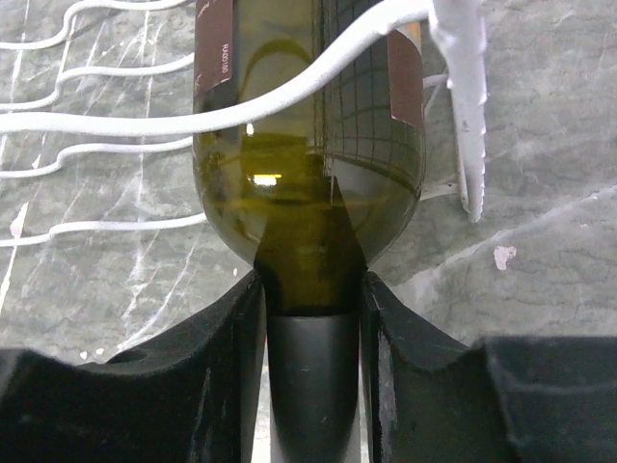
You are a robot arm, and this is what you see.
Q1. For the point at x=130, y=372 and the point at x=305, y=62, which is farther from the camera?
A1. point at x=305, y=62

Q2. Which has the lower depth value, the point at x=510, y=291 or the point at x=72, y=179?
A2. point at x=510, y=291

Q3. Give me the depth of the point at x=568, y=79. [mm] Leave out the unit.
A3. 154

